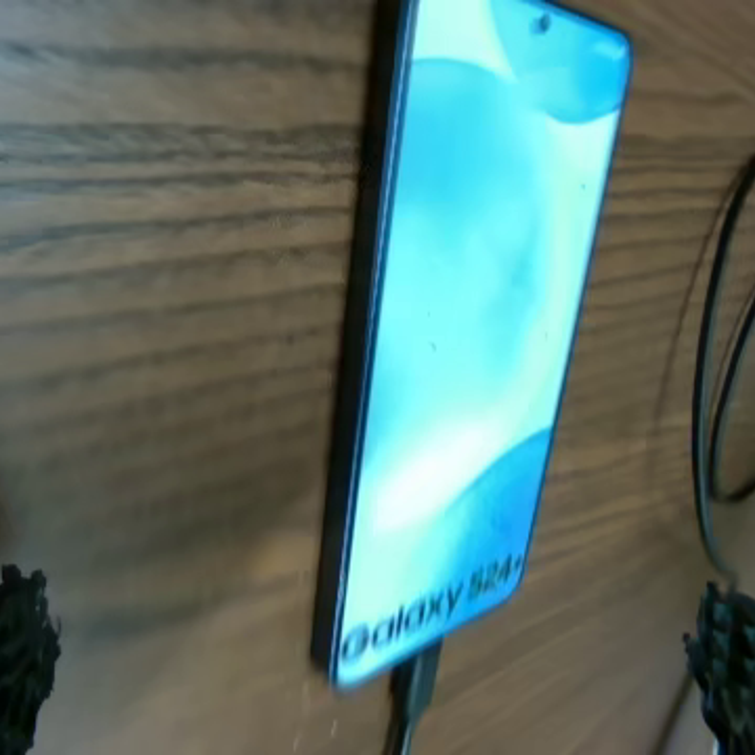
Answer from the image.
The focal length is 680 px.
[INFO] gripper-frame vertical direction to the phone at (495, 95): up
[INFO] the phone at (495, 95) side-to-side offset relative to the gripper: right by 0.024 metres
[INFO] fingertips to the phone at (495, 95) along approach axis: 0.077 metres
